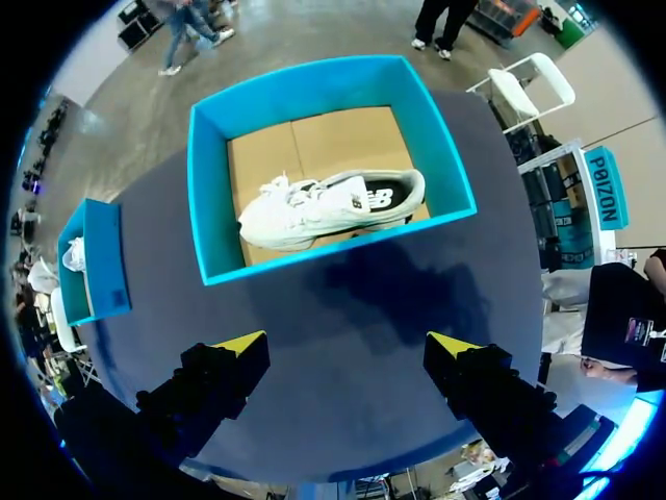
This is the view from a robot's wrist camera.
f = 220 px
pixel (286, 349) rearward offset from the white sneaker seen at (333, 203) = 95 mm.
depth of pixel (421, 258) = 392 mm.
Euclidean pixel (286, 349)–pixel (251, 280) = 145 mm.
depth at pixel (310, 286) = 381 mm.
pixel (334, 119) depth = 379 mm.
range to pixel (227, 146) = 365 mm.
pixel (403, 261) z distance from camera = 390 mm.
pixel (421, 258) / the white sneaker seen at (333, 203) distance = 205 mm.
